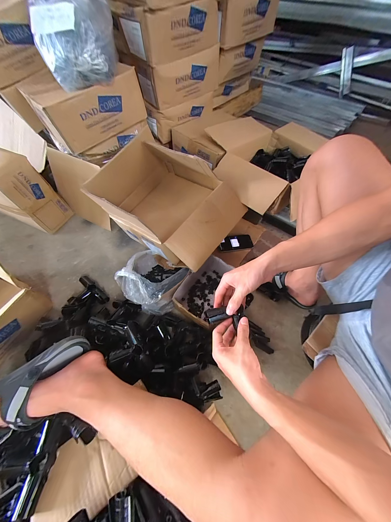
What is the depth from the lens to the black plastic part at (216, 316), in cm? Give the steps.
Opposite edges: (208, 323), (230, 316)
True span parallel to the image plane ≈ 5.1 cm
Apparent span = √((230 - 208)² + (323 - 316)²) = 23 px
Focal length ≈ 190 px
Depth = focal length × true span / apparent span = 190 × 5.1 / 23 = 42.1 cm
